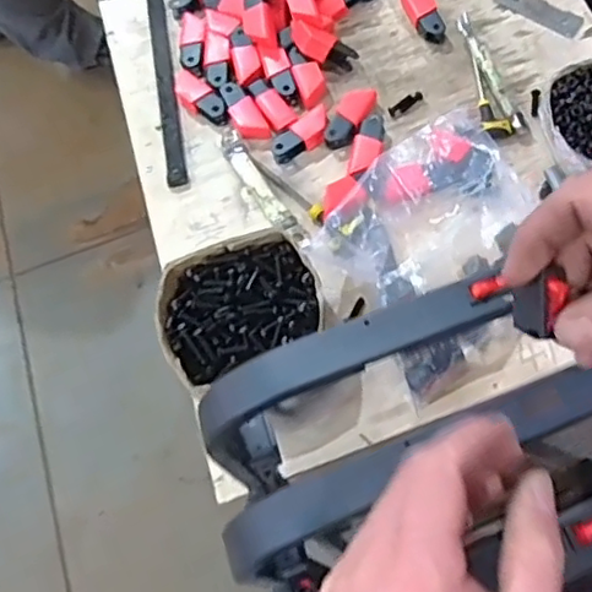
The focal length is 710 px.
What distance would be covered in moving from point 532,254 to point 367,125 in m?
0.547

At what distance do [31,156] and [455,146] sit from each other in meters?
1.311

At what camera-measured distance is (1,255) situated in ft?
5.570

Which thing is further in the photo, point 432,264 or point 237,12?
point 237,12

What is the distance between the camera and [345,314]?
766 mm

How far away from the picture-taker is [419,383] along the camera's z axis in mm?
720

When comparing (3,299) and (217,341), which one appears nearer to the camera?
(217,341)

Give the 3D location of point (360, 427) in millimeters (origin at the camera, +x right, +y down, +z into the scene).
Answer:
(67, 126, 726)

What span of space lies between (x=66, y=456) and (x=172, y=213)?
0.866m

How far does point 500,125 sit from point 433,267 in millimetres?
187

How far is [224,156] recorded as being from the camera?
2.773ft

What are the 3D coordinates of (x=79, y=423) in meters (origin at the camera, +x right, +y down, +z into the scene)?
(-0.429, 0.246, 1.561)

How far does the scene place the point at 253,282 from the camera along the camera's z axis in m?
0.710

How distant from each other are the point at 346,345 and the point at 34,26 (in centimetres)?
148.4

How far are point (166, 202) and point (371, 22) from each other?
0.348 metres

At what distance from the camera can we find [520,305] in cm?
31.9

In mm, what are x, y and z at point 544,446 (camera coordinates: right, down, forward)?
(480, 287, 1376)

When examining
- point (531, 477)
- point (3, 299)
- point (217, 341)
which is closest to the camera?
point (531, 477)

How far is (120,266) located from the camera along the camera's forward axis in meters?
1.672

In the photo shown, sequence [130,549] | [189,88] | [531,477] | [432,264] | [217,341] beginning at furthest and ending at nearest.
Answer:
[130,549] → [189,88] → [432,264] → [217,341] → [531,477]

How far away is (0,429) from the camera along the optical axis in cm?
156.8

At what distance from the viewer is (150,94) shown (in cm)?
87.7

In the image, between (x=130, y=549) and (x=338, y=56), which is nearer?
(x=338, y=56)
